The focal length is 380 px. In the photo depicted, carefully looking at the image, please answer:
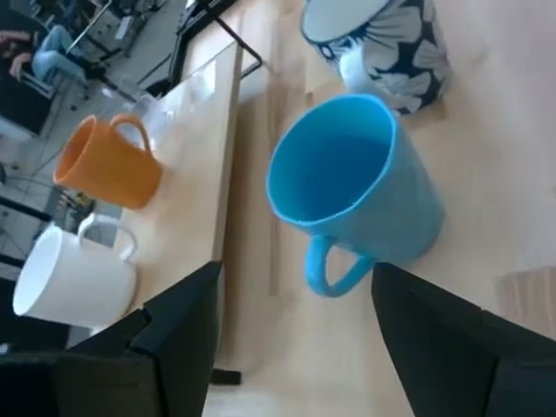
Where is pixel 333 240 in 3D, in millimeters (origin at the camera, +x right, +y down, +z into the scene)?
(31, 18, 213)

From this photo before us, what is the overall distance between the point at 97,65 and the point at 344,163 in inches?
202.50

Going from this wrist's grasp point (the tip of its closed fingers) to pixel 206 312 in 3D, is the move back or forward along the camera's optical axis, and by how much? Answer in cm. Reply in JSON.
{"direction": "back", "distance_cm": 2.5}

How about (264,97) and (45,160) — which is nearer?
(264,97)

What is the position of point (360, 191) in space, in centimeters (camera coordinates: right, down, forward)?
(6.5, -1.3, 29.7)

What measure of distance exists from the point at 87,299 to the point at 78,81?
5.27 meters

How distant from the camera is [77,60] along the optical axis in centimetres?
444.0

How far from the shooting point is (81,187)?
41.0 centimetres

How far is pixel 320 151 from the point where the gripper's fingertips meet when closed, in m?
0.17

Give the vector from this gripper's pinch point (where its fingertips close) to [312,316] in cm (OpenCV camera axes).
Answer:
(2.0, 6.5, 18.6)

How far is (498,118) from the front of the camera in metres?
0.27

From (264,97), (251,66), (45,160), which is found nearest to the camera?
(264,97)

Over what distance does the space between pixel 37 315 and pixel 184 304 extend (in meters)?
0.33

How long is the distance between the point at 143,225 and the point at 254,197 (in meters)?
0.14

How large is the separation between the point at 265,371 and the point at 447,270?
161 mm

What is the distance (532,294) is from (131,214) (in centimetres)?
42.2

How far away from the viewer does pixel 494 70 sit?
0.932 feet

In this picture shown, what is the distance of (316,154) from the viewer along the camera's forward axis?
10.41 inches

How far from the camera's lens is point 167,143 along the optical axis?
492 mm

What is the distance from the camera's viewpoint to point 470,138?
10.76 inches

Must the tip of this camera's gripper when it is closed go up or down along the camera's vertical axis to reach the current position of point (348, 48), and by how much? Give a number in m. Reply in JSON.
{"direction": "up", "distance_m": 0.124}

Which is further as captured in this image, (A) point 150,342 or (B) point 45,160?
(B) point 45,160

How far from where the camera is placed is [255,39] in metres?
0.55

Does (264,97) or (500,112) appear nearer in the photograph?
(500,112)

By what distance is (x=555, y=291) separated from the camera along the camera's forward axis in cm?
20.5

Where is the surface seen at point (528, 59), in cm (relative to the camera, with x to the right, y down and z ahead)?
(17.7, -10.5, 27.0)

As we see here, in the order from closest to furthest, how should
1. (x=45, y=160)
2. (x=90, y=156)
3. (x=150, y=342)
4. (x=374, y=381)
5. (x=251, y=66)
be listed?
1. (x=150, y=342)
2. (x=374, y=381)
3. (x=90, y=156)
4. (x=251, y=66)
5. (x=45, y=160)
